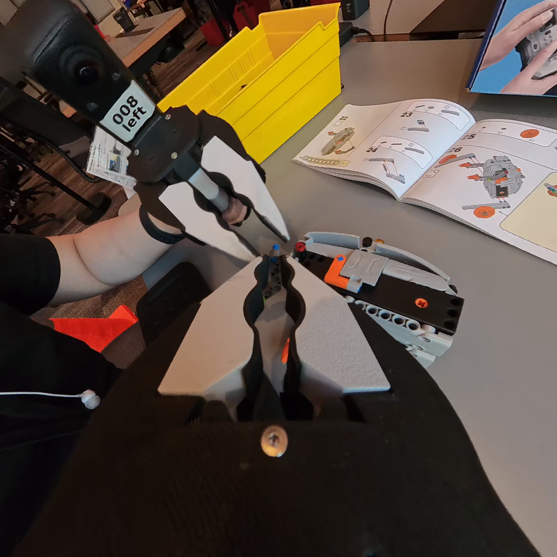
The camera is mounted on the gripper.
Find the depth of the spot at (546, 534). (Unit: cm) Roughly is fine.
12 centimeters
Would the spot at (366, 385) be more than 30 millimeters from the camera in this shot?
yes
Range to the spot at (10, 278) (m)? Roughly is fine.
0.29 meters
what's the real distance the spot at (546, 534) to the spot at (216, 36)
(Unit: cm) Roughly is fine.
490 centimeters
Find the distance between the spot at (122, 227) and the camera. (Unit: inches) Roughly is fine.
13 inches
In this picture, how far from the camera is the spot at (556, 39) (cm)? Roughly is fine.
20 centimeters
